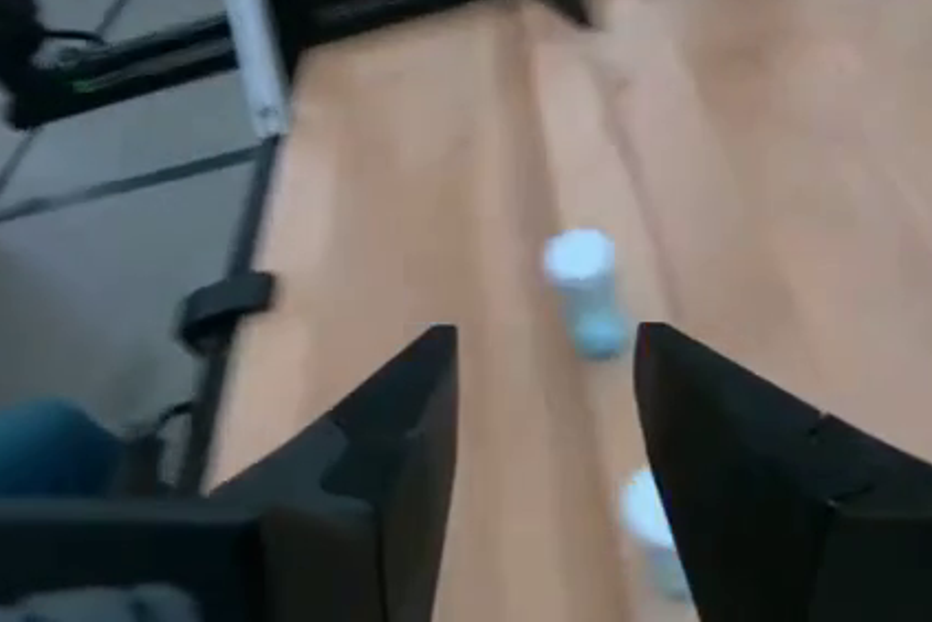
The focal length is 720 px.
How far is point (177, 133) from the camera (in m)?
2.28
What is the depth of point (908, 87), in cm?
37.9
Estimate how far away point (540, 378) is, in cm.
32.2
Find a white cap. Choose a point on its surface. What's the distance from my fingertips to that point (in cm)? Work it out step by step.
Where the fingertips would meet: pixel (545, 351), depth ≈ 10.9 cm
White cap: pixel (578, 256), depth ≈ 28.3 cm
Forward = object depth − fingertip depth = 28.3 − 10.9 = 17.4 cm
Right of the fingertips ≈ 3.0 cm
Down from the fingertips ≈ -0.8 cm
Distance = √(forward² + right² + down²) = √(17.4² + 3.0² + (-0.8)²) = 17.7 cm
